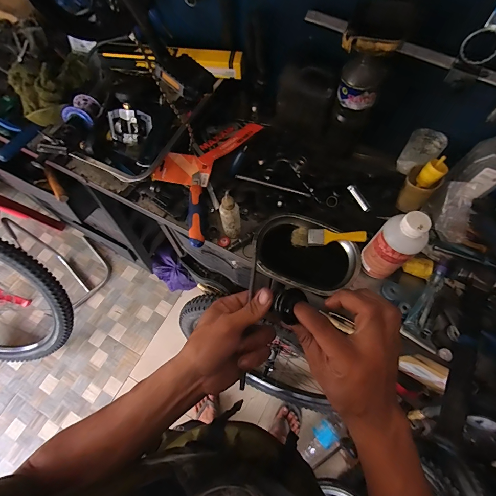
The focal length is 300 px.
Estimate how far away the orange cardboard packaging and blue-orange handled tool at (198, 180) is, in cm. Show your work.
Opposite edges: (257, 123), (194, 246)
Real size across the view ≈ 32.3 cm
Apparent size = √((257 - 194)² + (246 - 123)²) = 138 px
Distance = focal length · real size / apparent size = 300 · 32.3 / 138 = 70.2 cm
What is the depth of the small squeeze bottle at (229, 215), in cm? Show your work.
Opposite edges: (226, 191), (234, 240)
Real size across the view ≈ 10.1 cm
Apparent size = √((234 - 226)² + (240 - 191)²) = 50 px
Distance = focal length · real size / apparent size = 300 · 10.1 / 50 = 60.6 cm
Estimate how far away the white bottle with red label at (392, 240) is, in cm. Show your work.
Opposite edges: (363, 269), (430, 218)
Real size across the view ≈ 15.2 cm
Apparent size = √((430 - 363)² + (269 - 218)²) = 84 px
Distance = focal length · real size / apparent size = 300 · 15.2 / 84 = 54.3 cm
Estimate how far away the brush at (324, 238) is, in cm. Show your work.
Opposite edges: (290, 237), (367, 233)
Real size across the view ≈ 16.2 cm
Apparent size = √((367 - 290)² + (237 - 233)²) = 77 px
Distance = focal length · real size / apparent size = 300 · 16.2 / 77 = 63.1 cm
